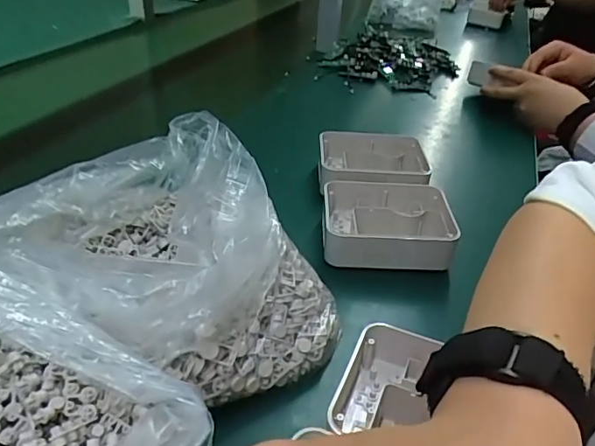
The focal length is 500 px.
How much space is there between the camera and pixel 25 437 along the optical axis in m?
0.248

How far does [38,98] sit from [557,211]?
1075 mm

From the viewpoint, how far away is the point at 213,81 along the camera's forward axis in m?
0.920

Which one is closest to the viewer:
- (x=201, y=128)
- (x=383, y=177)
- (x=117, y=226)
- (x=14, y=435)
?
(x=14, y=435)

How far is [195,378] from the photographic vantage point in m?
0.309

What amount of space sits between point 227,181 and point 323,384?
18.5cm

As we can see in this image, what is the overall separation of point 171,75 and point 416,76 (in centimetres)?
45.9

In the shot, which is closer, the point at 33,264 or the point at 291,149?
the point at 33,264

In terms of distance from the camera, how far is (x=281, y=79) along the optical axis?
890 millimetres

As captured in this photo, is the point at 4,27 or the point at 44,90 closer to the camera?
the point at 4,27

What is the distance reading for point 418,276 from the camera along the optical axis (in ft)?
1.557

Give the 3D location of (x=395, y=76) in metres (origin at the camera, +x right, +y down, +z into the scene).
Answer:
(0.178, -0.267, 0.894)

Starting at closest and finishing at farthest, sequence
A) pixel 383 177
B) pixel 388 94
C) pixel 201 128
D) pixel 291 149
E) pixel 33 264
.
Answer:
1. pixel 33 264
2. pixel 201 128
3. pixel 383 177
4. pixel 388 94
5. pixel 291 149

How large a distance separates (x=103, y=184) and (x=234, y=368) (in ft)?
0.652

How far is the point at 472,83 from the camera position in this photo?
34.95 inches

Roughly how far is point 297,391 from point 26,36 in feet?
3.030

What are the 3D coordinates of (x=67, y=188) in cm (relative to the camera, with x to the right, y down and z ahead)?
(-16.5, -2.5, 37.0)

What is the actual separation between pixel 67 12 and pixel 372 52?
1.937ft

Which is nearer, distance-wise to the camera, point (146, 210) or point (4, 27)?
point (146, 210)

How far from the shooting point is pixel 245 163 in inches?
17.79

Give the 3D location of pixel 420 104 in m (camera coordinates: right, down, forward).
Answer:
(0.218, -0.210, 0.866)

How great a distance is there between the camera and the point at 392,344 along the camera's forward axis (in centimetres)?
36.4

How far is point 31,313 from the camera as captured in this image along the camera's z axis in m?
0.256
